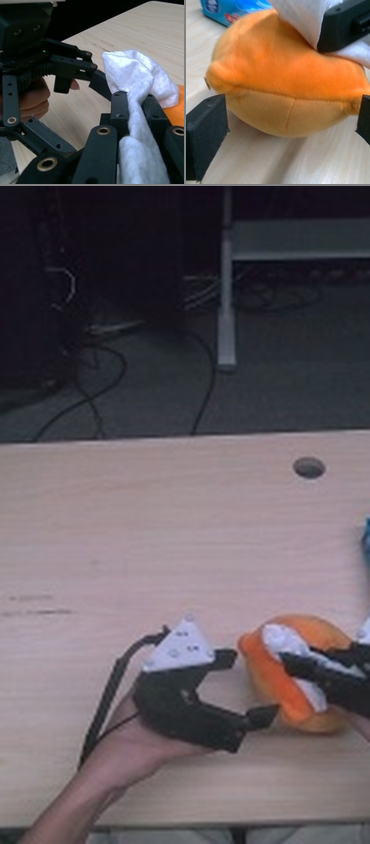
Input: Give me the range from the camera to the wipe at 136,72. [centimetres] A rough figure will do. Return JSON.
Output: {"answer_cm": 11}
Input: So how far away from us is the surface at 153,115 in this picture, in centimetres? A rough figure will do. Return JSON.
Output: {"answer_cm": 8}
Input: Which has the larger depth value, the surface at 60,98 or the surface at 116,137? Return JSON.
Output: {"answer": "surface at 60,98"}
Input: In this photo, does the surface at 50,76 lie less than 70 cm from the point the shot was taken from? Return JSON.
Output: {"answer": true}
